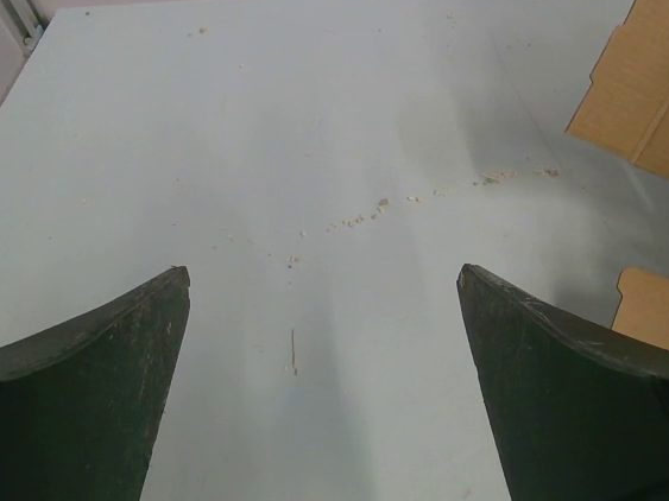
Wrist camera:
<question>The gripper must shift which way to line up with the paper box at pixel (649, 74), left or right?</question>
<answer>Right.</answer>
<question>if the hand moves 6.5 cm straight ahead, does it still fall short of the paper box at pixel (649, 74)</question>
<answer>Yes.</answer>
